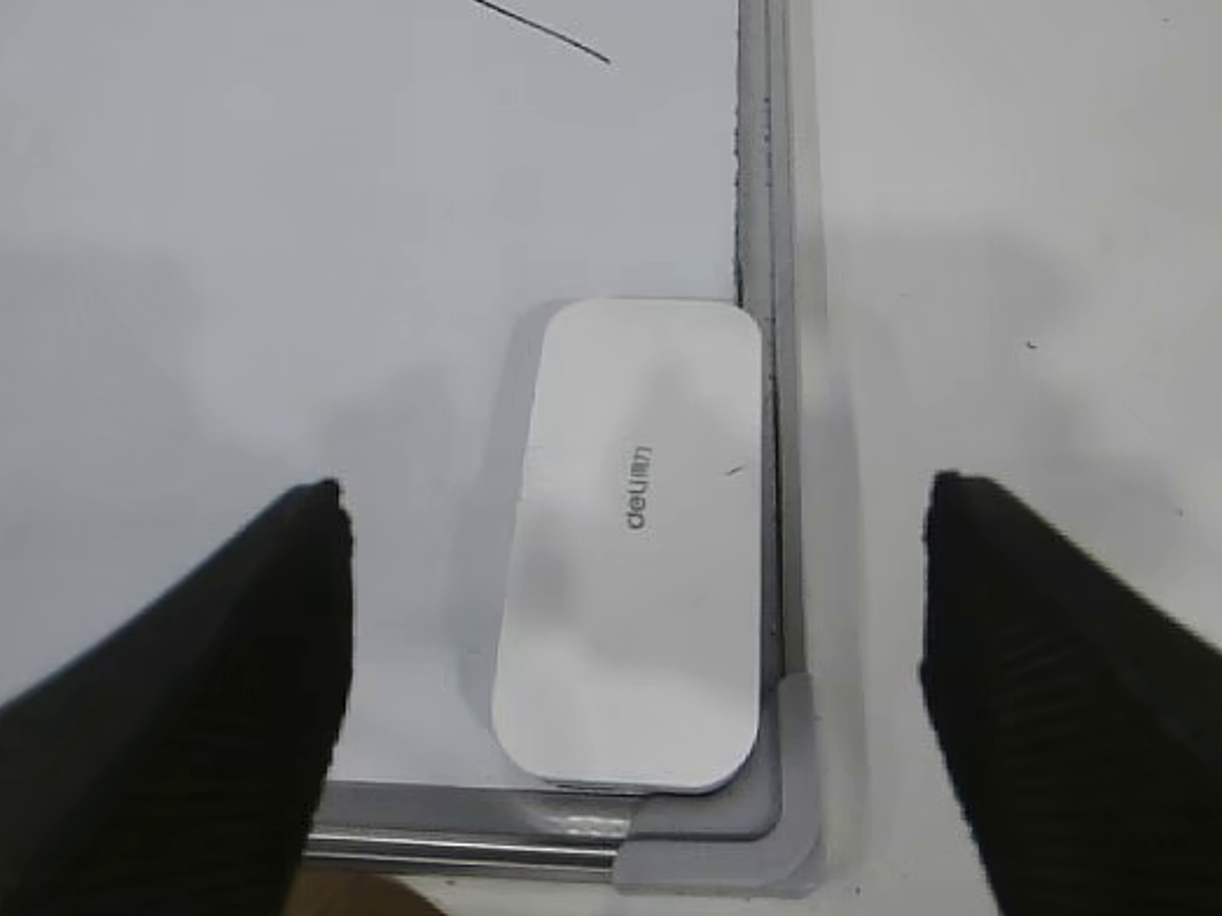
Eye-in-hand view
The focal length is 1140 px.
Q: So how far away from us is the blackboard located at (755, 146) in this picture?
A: From the viewpoint of this photo, the blackboard located at (755, 146) is 40.0cm away.
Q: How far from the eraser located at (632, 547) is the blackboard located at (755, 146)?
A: The segment joining the blackboard located at (755, 146) and the eraser located at (632, 547) has a length of 17.3cm.
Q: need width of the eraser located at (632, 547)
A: From the image, the width of the eraser located at (632, 547) is estimated at 6.1cm.
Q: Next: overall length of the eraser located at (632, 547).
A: In the real world, the longest dimension of the eraser located at (632, 547) is about 13.0cm.
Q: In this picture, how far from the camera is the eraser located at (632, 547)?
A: The distance from the camera to the eraser located at (632, 547) is 27.9cm.
